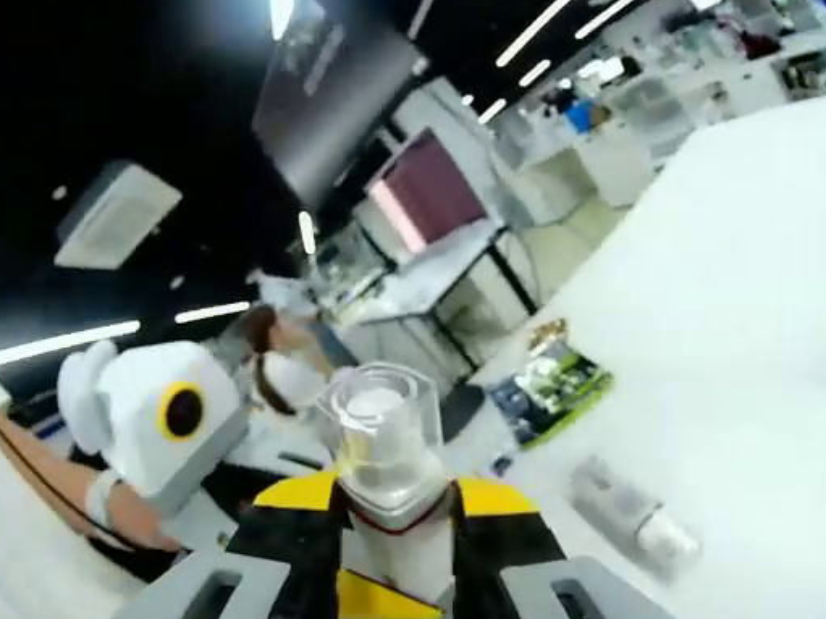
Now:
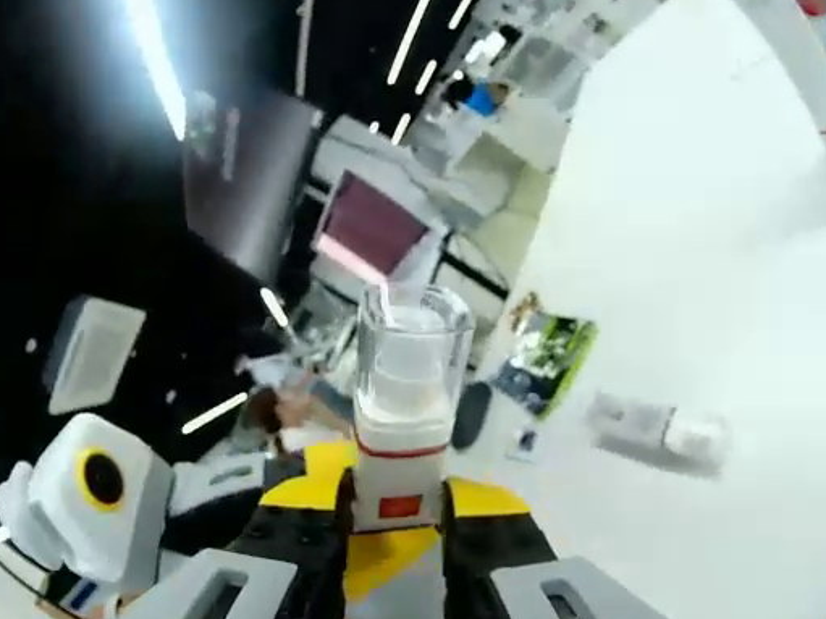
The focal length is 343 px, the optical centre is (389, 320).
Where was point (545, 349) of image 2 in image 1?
[555, 382]
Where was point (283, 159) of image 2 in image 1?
[371, 95]
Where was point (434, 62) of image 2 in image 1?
[547, 62]
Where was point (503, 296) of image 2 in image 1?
[531, 310]
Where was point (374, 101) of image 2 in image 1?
[476, 75]
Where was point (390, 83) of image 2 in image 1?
[498, 64]
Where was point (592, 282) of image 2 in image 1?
[627, 336]
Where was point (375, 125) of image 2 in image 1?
[469, 98]
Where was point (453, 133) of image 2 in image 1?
[541, 135]
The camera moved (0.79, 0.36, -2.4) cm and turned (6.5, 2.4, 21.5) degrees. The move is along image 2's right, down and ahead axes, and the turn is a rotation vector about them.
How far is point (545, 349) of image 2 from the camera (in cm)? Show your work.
Same point in image 1: (555, 382)
Lens distortion: too large to triangulate
Depth by eye ≈ 37.5 cm
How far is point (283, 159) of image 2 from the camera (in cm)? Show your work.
Same point in image 1: (371, 95)
Lens distortion: too large to triangulate
Depth by eye ≈ 58.3 cm
